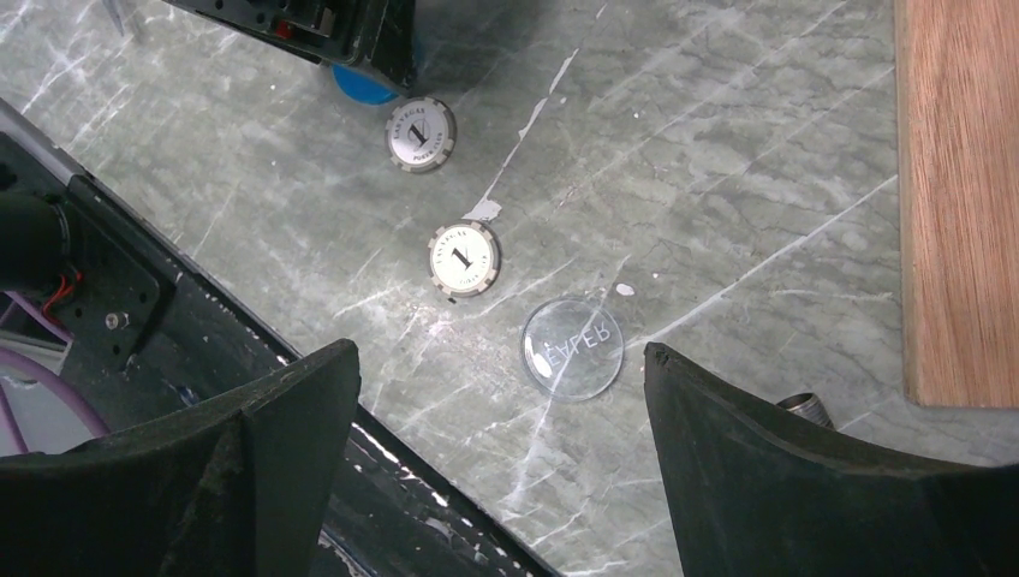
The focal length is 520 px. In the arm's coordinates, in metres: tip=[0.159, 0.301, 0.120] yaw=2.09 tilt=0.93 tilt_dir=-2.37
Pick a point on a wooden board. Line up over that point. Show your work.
Wooden board: pixel (957, 35)
Where the gripper would land: (578, 328)
Gap right in the image ≈ 0.149 m
Gap up in the image ≈ 0.116 m
Image right, in the arm's axes = (cos(yaw), sin(yaw)) = (cos(2.09), sin(2.09)) = (-0.496, 0.868)
Image up, in the arm's axes = (-sin(yaw), cos(yaw)) = (-0.868, -0.496)
Move = gap right × image right + gap up × image up = 0.149 × (-0.496, 0.868) + 0.116 × (-0.868, -0.496) = (-0.175, 0.072) m
New position = tip + move = (0.159, 0.301) + (-0.175, 0.072) = (-0.016, 0.373) m
Length of the move = √((-0.175)² + 0.072²) = 0.189 m
Already lined up (within 0.02 m)? 0.189 ≥ 0.02, so no
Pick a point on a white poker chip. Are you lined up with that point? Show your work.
White poker chip: pixel (422, 123)
Where the gripper would land: (578, 328)
Gap right in the image ≈ -0.082 m
Gap up in the image ≈ 0.107 m
Image right, in the arm's axes = (cos(yaw), sin(yaw)) = (cos(2.09), sin(2.09)) = (-0.496, 0.868)
Image up, in the arm's axes = (-sin(yaw), cos(yaw)) = (-0.868, -0.496)
Move = gap right × image right + gap up × image up = -0.082 × (-0.496, 0.868) + 0.107 × (-0.868, -0.496) = (-0.052, -0.124) m
New position = tip + move = (0.159, 0.301) + (-0.052, -0.124) = (0.107, 0.177) m
Length of the move = √((-0.052)² + (-0.124)²) = 0.134 m
Lined up (within 0.02 m)? 0.134 ≥ 0.02, so no
